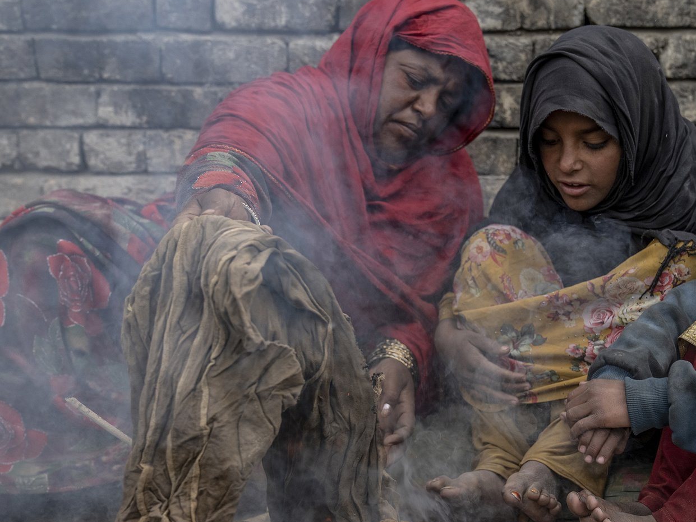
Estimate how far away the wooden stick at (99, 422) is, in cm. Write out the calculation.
Opposite edges: (66, 398), (132, 443)
Actual span ≈ 23.7 cm
Span in the image = √((132 − 66)² + (443 − 398)²) = 80 px
Focal length ≈ 740 px
Distance = focal length × actual span ÷ span in the image = 740 × 23.7 ÷ 80 = 219.2 cm
